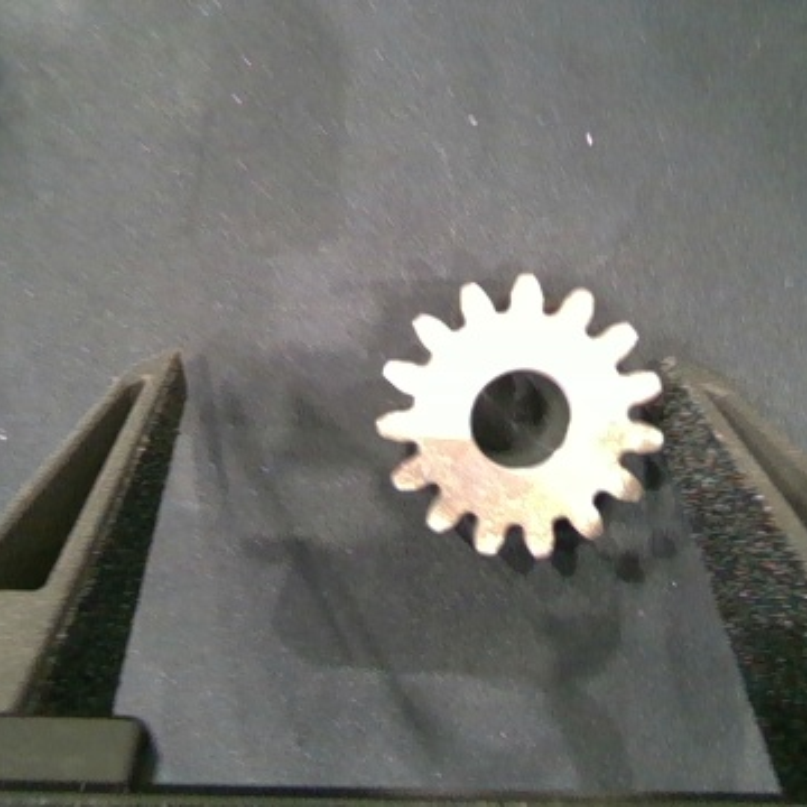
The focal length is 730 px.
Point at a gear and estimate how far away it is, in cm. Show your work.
Location: (507, 483)
Endpoints: (438, 488), (621, 323)
Size in pixels = √((621 - 438)² + (488 - 323)²) = 246 px
True size ≈ 3.7 cm
Distance from the camera = focal length × true size / size in pixels = 730 × 3.7 / 246 = 11.0 cm
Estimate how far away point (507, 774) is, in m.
0.138
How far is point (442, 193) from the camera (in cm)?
13.1
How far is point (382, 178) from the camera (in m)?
0.131
